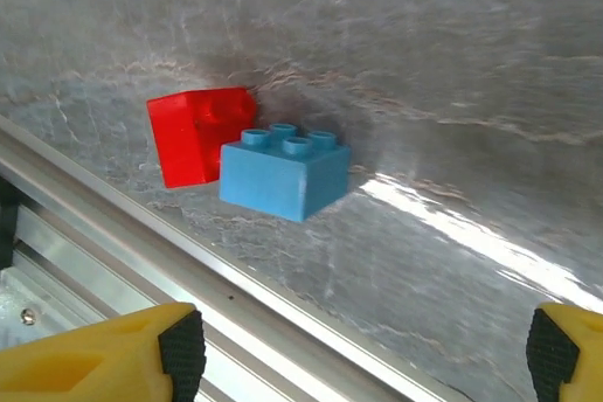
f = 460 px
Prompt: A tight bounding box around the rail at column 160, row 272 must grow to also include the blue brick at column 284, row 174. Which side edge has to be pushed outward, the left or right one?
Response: right

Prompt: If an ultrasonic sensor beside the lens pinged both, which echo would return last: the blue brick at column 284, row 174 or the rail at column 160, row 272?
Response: the rail

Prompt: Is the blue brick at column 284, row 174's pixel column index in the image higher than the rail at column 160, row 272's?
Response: yes

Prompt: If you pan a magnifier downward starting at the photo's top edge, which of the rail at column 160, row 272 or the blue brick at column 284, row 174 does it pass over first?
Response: the blue brick

